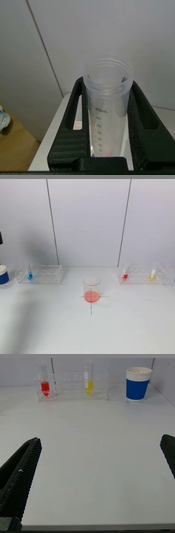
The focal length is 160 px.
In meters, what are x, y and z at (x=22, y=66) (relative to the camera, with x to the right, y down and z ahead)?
(-0.200, -0.066, 0.486)

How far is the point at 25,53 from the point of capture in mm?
431

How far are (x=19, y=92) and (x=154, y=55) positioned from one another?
0.55 meters

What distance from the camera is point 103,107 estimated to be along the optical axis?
0.11 metres

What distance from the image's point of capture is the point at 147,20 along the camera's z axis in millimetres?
253

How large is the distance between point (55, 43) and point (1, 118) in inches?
49.41

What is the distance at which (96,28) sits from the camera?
297mm

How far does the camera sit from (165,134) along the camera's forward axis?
0.07 metres

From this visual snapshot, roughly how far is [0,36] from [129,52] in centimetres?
33.0

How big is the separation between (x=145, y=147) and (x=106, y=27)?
26.0 cm

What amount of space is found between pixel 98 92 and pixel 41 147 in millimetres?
350

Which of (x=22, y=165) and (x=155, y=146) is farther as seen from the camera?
(x=22, y=165)

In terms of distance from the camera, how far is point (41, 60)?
1.418ft

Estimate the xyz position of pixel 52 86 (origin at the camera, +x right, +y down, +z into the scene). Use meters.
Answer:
(-0.114, -0.005, 0.519)

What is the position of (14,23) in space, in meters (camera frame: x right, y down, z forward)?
(-0.164, -0.145, 0.356)

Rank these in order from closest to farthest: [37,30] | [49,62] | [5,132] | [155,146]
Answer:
[155,146], [37,30], [49,62], [5,132]

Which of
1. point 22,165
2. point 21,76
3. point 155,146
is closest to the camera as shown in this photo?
point 155,146

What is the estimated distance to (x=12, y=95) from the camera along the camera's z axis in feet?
2.32

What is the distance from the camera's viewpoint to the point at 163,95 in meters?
0.38

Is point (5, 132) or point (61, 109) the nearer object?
point (61, 109)

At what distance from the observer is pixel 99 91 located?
101mm

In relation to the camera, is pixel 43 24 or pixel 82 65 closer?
pixel 43 24

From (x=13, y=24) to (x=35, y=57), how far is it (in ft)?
0.32
